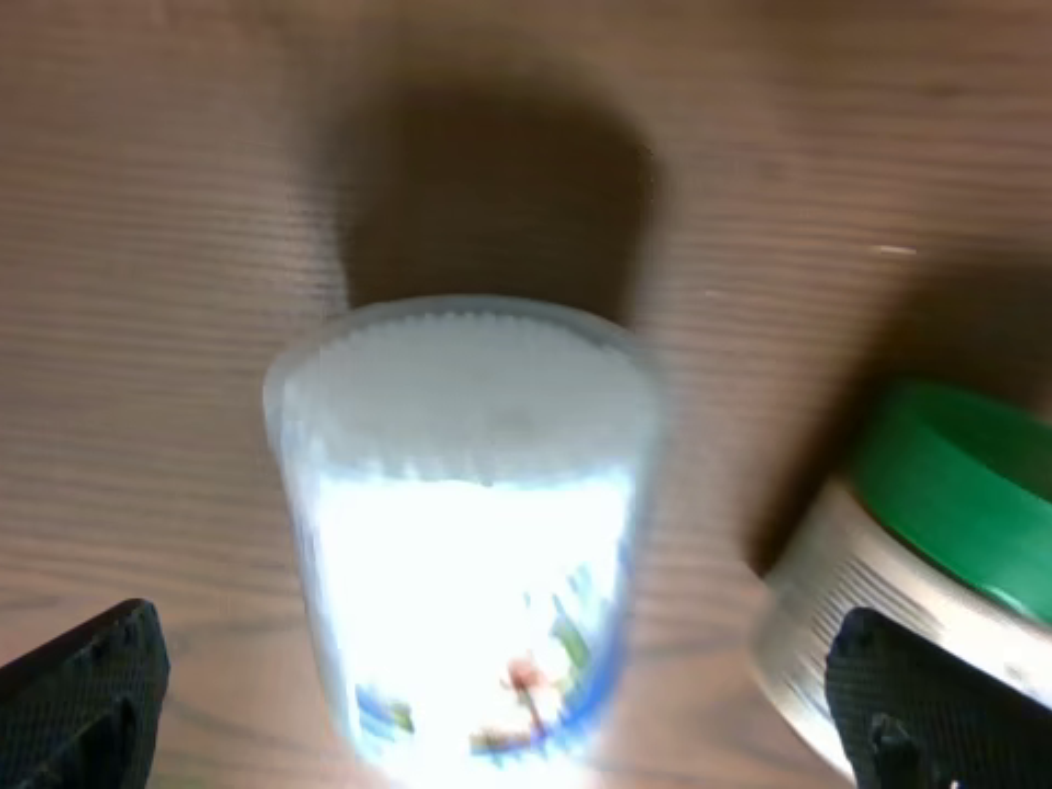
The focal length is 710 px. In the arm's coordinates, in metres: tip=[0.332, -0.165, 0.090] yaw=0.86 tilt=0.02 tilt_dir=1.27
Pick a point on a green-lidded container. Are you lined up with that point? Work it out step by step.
Green-lidded container: at (1024, 511)
Where the gripper would land: (491, 532)
Error right in the image ≈ 0.101 m
Error up in the image ≈ -0.005 m (measured in the arm's xy plane; from this camera angle, the point appears above the landing spot)
Image right, in the arm's axes = (cos(yaw), sin(yaw)) = (cos(0.86), sin(0.86)) = (0.652, 0.758)
Image up, in the arm's axes = (-sin(yaw), cos(yaw)) = (-0.758, 0.652)
Move = error right × image right + error up × image up = 0.101 × (0.652, 0.758) + (-0.005) × (-0.758, 0.652) = (0.070, 0.073) m
New position = tip + move = (0.332, -0.165) + (0.070, 0.073) = (0.402, -0.092) m
Distance to move = √(0.070² + 0.073²) = 0.101 m
Lined up (within 0.02 m)? 0.101 ≥ 0.02, so no
